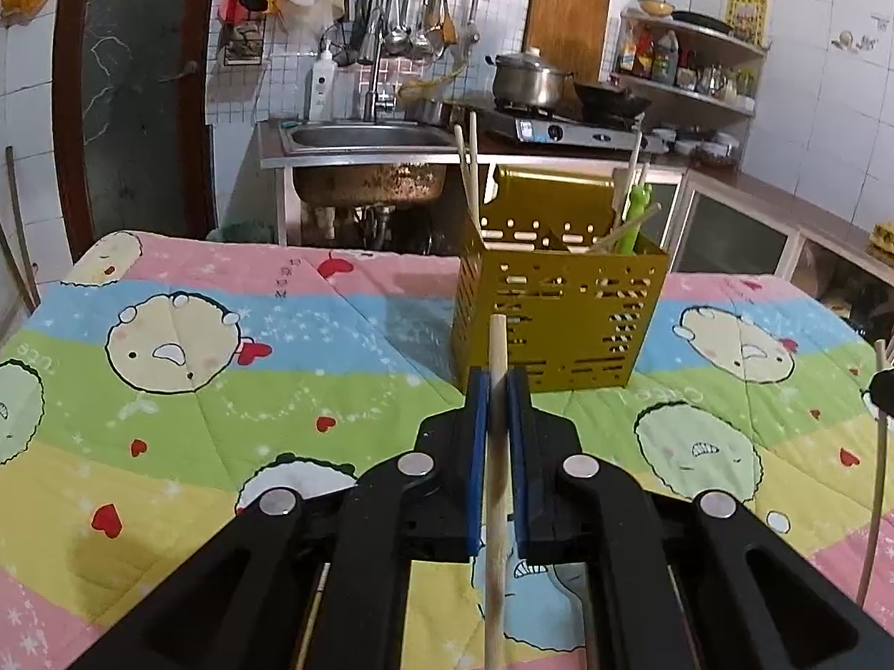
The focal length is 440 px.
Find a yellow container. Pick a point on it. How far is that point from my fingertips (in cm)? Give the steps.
Where the fingertips would meet: at (495, 386), depth ~ 13.1 cm
Yellow container: at (577, 311), depth ~ 32.9 cm
Forward = object depth - fingertip depth = 32.9 - 13.1 = 19.8 cm
Right of the fingertips ~ 6.1 cm
Down from the fingertips ~ -0.5 cm
Distance = sqrt(forward**2 + right**2 + down**2) = sqrt(19.8**2 + 6.1**2 + (-0.5)**2) = 20.7 cm
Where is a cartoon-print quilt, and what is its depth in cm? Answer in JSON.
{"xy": [180, 379], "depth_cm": 27.9}
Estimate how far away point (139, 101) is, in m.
1.05
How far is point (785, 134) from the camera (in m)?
1.72
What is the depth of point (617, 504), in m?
0.07
